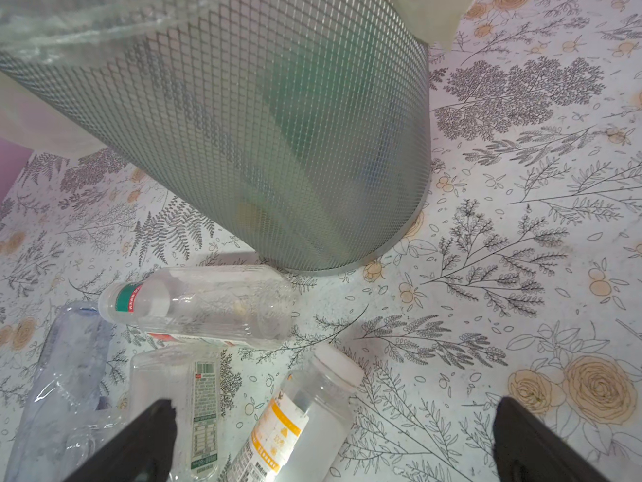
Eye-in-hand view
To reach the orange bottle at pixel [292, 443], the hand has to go left.
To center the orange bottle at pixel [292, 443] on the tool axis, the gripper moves 2.9 centimetres left and 12.0 centimetres down.
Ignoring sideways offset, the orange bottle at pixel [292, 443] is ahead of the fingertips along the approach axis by 7.1 centimetres.
